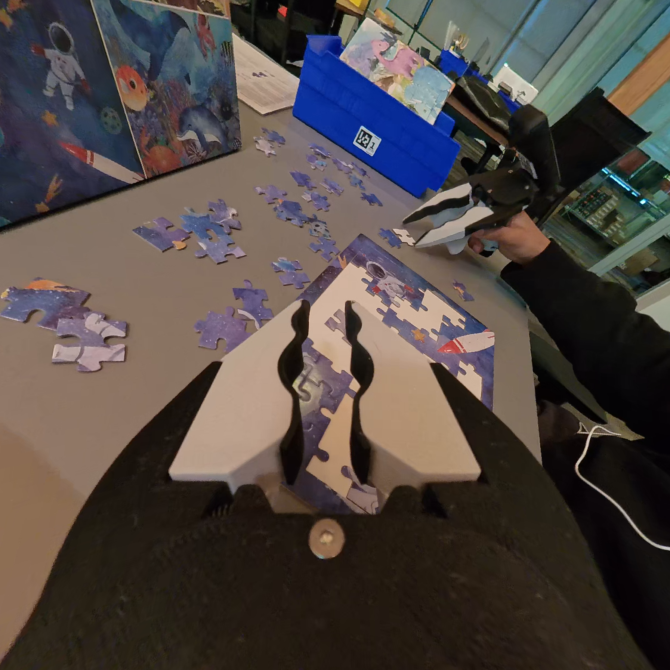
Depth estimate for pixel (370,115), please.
47.9cm
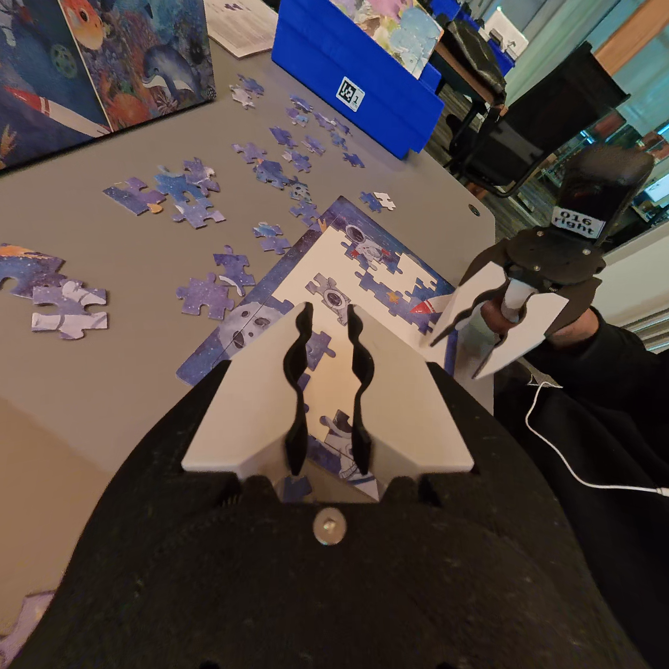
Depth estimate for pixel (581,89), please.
133.4cm
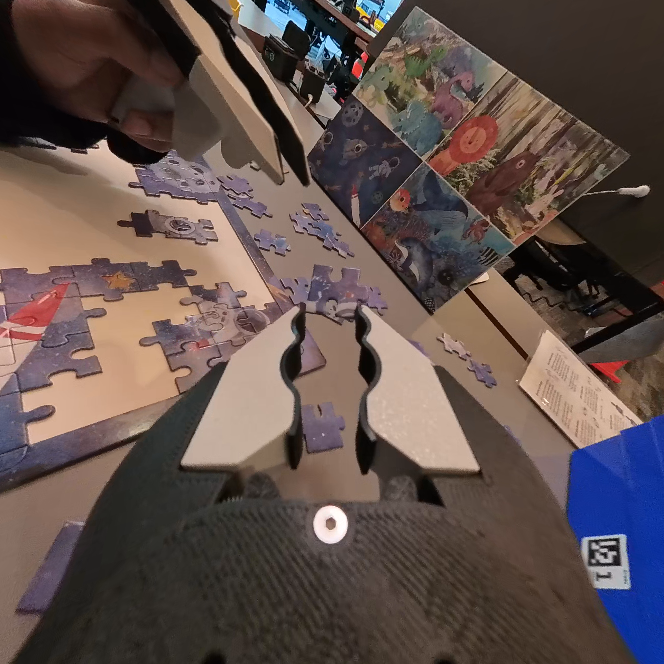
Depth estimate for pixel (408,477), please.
6.1cm
